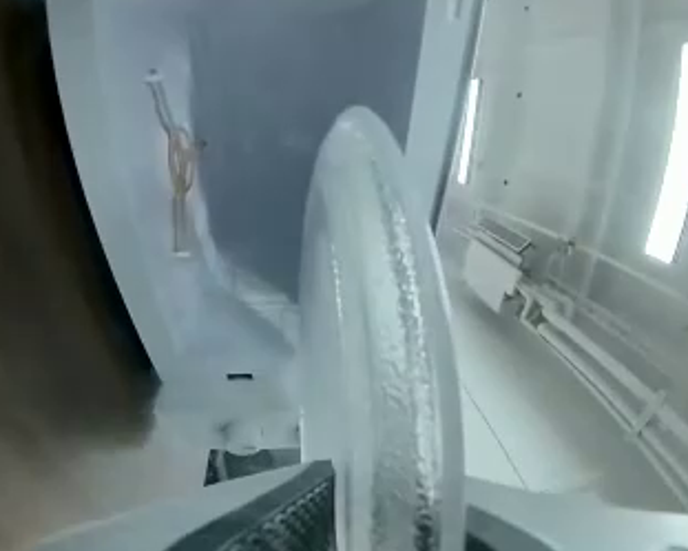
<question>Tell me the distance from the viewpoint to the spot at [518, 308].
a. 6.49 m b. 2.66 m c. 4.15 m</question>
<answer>b. 2.66 m</answer>
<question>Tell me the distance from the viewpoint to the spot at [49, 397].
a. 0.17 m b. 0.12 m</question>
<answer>a. 0.17 m</answer>
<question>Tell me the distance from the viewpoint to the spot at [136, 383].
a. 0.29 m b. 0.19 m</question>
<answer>a. 0.29 m</answer>
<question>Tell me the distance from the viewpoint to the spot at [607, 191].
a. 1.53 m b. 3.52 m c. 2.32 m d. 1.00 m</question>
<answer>c. 2.32 m</answer>
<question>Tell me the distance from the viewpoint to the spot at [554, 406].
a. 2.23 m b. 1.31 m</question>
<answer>a. 2.23 m</answer>
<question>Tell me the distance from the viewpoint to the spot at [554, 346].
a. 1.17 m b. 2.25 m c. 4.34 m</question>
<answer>b. 2.25 m</answer>
